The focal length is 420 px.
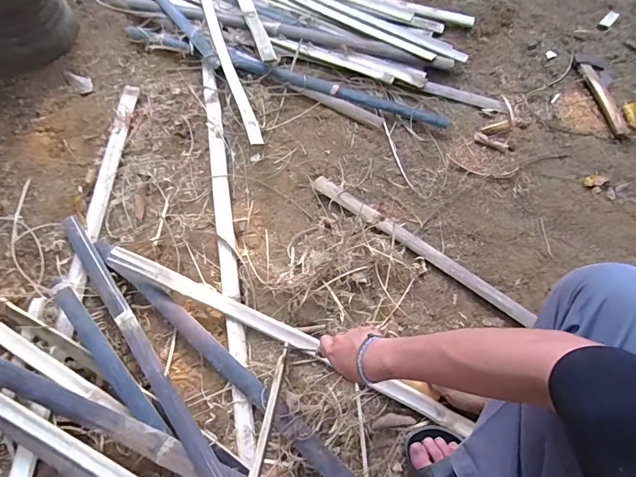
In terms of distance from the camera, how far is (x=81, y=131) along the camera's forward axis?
1061mm

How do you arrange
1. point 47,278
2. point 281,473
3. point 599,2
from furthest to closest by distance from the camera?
point 599,2 → point 47,278 → point 281,473

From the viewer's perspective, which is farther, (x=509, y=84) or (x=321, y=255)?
(x=509, y=84)

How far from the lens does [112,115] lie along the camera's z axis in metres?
1.042

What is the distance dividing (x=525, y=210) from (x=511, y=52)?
19.56 inches

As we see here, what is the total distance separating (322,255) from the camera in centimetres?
79.3

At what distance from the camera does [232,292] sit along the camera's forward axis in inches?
32.13

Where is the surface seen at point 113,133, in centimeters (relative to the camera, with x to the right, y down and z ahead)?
(-48.0, -24.6, 103.6)

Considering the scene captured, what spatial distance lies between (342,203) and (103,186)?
21.28 inches

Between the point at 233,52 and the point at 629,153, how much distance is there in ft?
3.260

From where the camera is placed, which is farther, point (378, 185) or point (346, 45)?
point (346, 45)

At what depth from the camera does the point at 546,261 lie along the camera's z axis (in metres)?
0.818

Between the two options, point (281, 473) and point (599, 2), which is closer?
point (281, 473)

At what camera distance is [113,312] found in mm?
810

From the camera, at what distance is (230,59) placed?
1065 millimetres

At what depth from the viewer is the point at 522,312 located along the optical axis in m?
0.752

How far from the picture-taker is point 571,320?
0.426m

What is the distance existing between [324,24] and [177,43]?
38.4cm

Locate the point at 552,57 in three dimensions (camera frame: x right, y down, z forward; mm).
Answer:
(624, -480, 1086)

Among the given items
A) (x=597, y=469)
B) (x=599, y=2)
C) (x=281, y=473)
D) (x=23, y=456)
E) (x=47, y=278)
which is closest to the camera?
(x=597, y=469)

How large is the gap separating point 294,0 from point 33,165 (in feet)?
2.547

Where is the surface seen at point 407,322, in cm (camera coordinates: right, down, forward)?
(17.0, 15.9, 77.6)

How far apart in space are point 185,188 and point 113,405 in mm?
460
